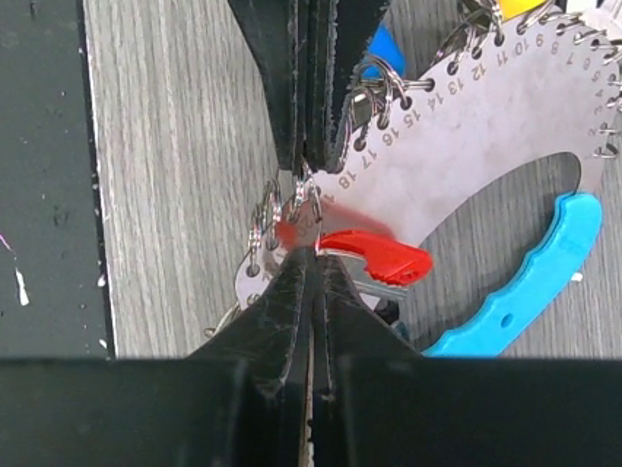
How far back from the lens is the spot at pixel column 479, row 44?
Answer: 17.2 cm
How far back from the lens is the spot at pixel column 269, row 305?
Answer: 10.5 cm
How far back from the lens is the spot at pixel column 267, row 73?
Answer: 11.8 cm
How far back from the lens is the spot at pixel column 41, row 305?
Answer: 22.1 cm
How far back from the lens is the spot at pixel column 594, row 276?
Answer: 24.0 cm
